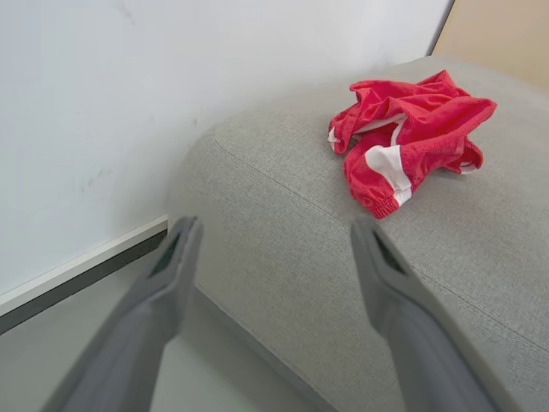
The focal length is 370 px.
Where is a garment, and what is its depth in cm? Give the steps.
Location: (411, 120)
Edges: (344, 163), (471, 97)
Span in pixels = √((471 - 344)² + (163 - 97)²) = 143 px
Physical span ≈ 14.5 cm
Distance = focal length · physical span / span in pixels = 370 · 14.5 / 143 = 37.5 cm
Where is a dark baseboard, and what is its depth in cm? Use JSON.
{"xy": [31, 309], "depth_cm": 54.7}
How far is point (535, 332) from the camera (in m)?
0.32
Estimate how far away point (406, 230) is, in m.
0.38
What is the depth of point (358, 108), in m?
0.42
